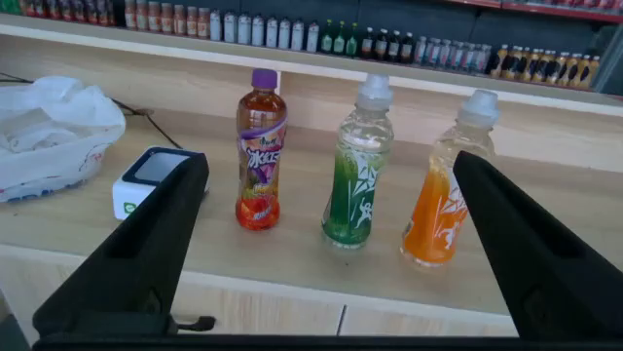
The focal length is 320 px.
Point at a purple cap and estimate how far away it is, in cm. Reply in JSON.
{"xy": [264, 79], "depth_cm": 33.3}
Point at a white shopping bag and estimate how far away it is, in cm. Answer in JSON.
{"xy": [49, 132], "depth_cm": 55.9}
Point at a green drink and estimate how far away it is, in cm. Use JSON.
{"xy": [356, 164], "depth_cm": 34.6}
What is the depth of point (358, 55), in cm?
204.5
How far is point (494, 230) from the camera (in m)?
0.10
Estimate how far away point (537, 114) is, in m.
0.72
